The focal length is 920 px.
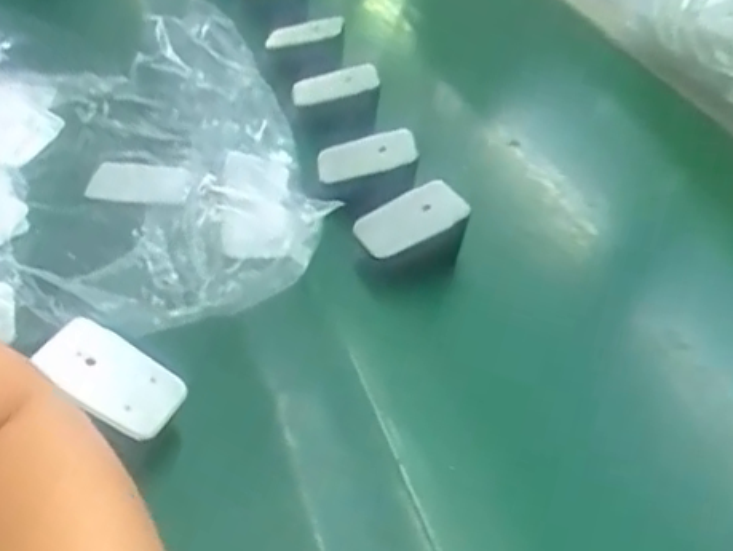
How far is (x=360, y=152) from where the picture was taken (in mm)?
632

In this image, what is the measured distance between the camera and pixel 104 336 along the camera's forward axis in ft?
1.464

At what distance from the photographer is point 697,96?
76.2 centimetres

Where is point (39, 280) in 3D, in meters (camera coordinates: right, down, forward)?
(-0.183, 0.003, 0.508)

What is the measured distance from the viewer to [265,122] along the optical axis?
2.026 feet

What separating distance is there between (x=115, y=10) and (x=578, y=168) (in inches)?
18.87

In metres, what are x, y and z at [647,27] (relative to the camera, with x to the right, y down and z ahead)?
(0.241, -0.212, 0.795)

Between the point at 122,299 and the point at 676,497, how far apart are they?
51.5 centimetres

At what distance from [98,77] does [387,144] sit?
21.3 cm

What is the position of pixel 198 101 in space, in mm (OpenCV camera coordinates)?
(-109, -113, 593)

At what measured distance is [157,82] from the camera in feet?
2.110

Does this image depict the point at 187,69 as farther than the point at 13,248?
Yes

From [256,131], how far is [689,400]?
401 mm

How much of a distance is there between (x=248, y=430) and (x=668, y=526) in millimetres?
475

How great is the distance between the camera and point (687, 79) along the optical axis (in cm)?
75.9

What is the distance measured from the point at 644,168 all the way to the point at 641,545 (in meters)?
0.325

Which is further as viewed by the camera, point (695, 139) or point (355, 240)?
point (695, 139)

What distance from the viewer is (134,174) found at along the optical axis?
1.967ft

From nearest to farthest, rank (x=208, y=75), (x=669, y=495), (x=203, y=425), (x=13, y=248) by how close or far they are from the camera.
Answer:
(x=203, y=425) < (x=13, y=248) < (x=208, y=75) < (x=669, y=495)

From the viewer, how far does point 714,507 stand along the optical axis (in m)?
0.755

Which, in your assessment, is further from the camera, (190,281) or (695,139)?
(695,139)

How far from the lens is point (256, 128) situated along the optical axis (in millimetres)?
618

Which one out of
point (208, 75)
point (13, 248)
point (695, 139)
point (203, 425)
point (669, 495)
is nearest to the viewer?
point (203, 425)
